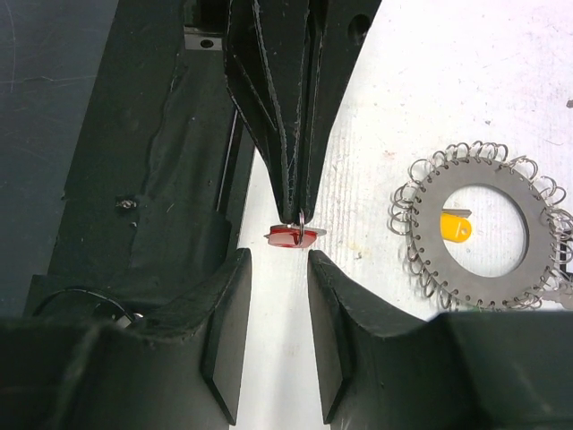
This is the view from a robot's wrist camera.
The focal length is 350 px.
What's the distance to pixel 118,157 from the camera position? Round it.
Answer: 31 cm
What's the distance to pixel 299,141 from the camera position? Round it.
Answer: 14 cm
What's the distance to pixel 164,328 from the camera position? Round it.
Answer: 7 cm
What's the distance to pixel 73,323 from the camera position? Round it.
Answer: 3 cm
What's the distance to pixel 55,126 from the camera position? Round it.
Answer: 31 cm
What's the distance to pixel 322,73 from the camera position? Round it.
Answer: 12 cm
